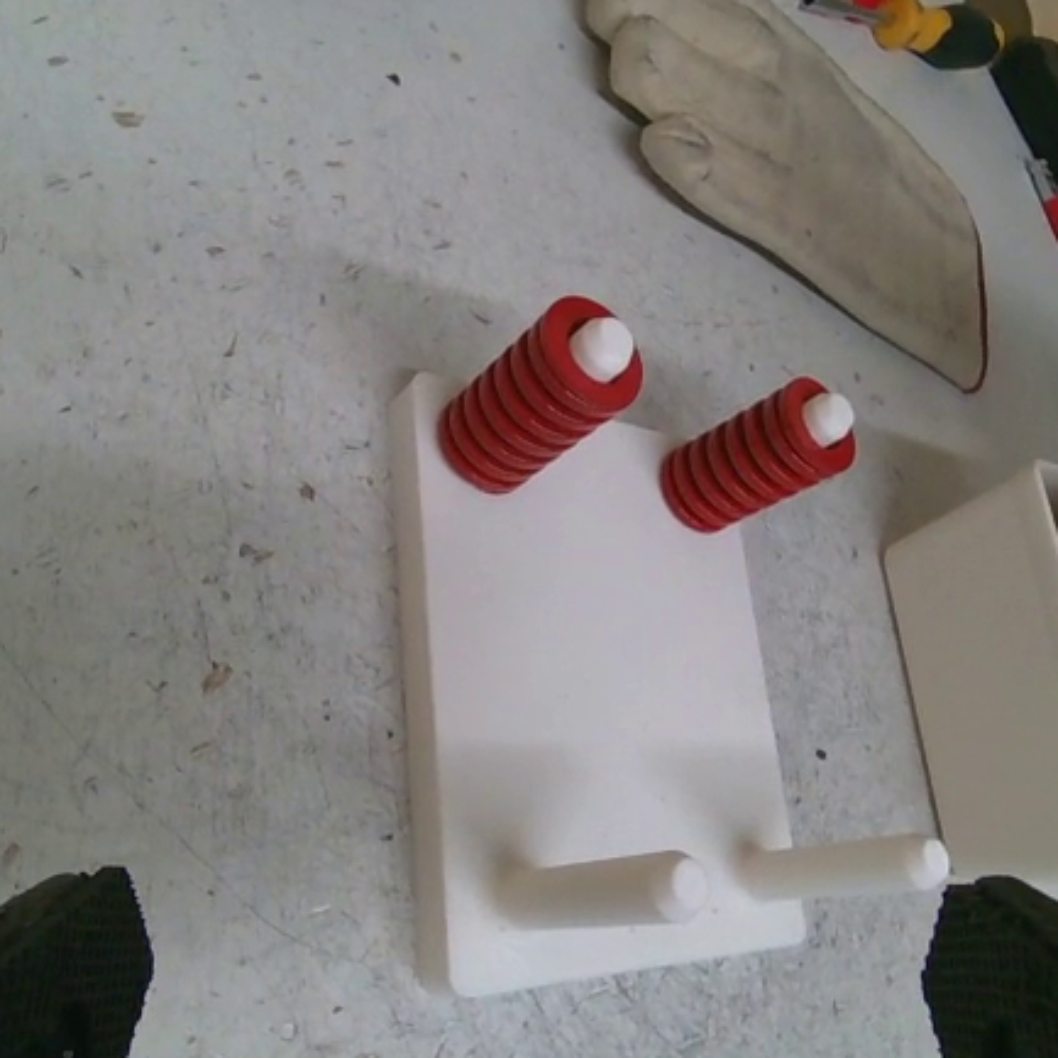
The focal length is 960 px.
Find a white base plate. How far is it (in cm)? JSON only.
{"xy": [587, 702], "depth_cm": 25.7}
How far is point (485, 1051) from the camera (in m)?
0.226
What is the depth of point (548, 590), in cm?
26.1
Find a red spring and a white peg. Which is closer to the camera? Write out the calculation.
Red spring: at (533, 404), depth ~ 22.5 cm
White peg: at (663, 885), depth ~ 17.8 cm
Compare the depths: 17.8 < 22.5
Answer: white peg
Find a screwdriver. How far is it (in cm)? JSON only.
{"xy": [951, 37], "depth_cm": 55.8}
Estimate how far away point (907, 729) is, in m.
0.361
